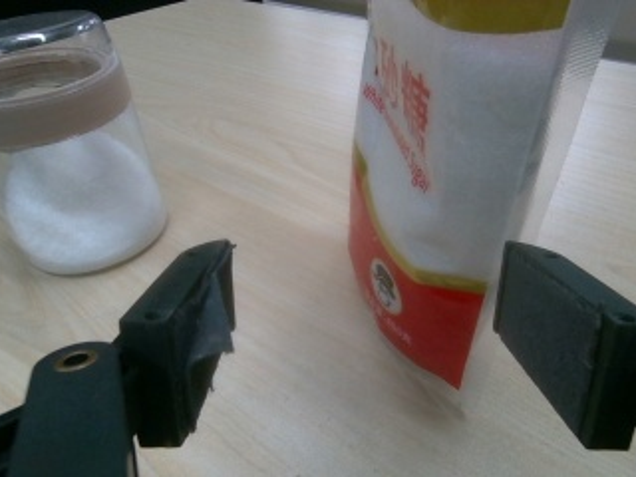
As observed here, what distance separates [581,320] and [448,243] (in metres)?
0.06

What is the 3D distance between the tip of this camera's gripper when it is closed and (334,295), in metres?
0.10

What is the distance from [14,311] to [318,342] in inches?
5.87

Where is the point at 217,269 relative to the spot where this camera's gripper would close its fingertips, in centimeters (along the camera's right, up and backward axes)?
(-3.1, 0.2, 2.4)

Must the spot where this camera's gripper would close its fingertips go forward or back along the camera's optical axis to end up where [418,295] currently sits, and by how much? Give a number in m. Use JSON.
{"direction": "forward", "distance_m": 0.036}

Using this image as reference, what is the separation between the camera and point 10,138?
0.17 meters

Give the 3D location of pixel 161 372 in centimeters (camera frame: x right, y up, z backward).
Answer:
(-2.5, -2.1, -6.8)

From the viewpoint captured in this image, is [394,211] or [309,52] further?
[309,52]

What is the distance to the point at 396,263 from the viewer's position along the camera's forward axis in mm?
153

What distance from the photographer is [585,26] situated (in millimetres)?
82

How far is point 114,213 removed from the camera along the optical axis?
0.702 feet

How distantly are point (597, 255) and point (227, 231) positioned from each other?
204mm

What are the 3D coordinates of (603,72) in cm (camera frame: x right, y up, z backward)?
(27.9, 16.2, -41.5)

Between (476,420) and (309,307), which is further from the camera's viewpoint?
(309,307)

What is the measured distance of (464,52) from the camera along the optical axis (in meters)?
0.10

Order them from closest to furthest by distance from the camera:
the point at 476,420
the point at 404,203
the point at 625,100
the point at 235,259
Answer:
the point at 404,203 → the point at 476,420 → the point at 235,259 → the point at 625,100

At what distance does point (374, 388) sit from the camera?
17.5 centimetres

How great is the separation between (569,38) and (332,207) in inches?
7.40

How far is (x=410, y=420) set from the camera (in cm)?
16.4

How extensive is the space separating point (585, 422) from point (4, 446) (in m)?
0.09

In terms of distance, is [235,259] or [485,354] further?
[235,259]

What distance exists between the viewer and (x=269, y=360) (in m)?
0.19

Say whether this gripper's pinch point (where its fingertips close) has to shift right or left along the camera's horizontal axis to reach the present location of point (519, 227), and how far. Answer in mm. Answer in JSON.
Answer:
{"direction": "right", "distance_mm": 43}

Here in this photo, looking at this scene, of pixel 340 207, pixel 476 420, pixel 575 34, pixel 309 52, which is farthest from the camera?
pixel 309 52

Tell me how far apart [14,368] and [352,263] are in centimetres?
15.5

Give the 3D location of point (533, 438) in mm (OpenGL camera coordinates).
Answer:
(80, -74, -158)

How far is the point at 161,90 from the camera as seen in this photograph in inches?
16.22
